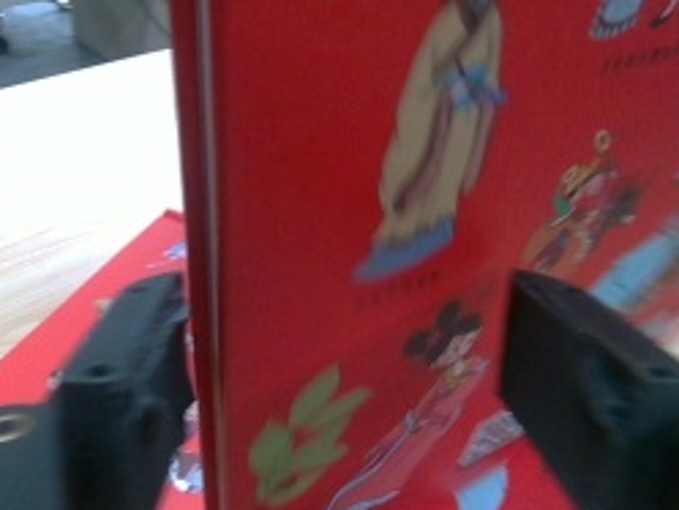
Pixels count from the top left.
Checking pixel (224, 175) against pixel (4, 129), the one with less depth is pixel (224, 175).
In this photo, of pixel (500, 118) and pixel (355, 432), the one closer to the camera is pixel (500, 118).
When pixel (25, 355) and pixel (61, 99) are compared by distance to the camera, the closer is pixel (25, 355).
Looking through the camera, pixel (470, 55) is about seven centimetres away.
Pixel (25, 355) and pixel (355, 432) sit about fifteen centimetres from each other.
